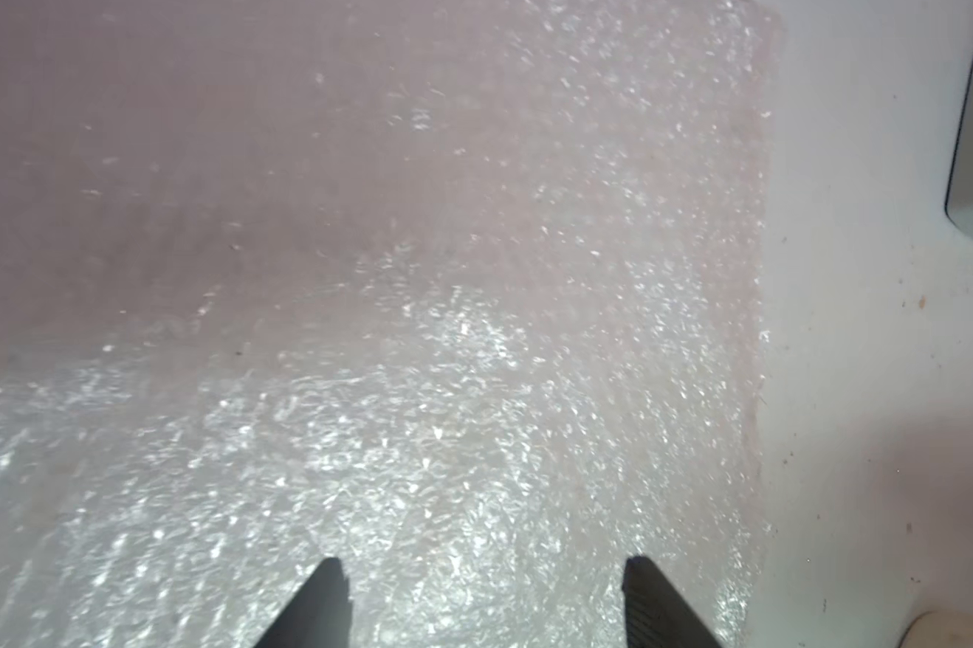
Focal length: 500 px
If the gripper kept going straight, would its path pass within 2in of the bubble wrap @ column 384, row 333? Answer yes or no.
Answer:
yes
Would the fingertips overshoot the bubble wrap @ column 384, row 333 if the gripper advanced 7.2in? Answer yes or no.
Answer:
yes
